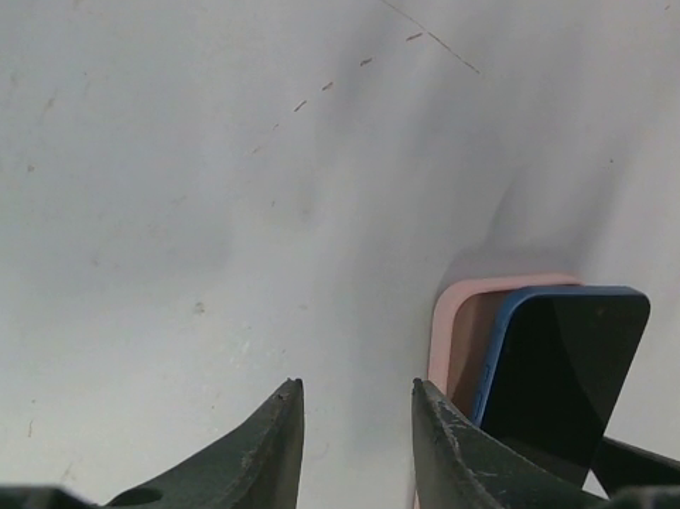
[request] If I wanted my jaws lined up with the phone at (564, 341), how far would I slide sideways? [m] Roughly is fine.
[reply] right: 0.08 meters
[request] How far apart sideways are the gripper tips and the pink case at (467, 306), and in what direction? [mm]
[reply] right: 42 millimeters
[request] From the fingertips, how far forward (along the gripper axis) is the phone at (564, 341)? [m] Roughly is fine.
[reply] about 0.05 meters
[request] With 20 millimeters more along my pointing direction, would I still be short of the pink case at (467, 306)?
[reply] yes
